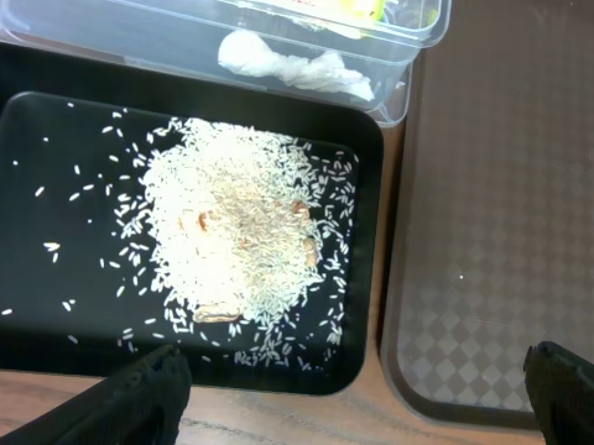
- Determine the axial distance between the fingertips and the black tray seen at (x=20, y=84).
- Approx. 21.5cm
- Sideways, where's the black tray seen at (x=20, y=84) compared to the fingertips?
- Left by 22.9cm
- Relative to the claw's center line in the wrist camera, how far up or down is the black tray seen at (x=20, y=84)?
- Up by 3.8cm
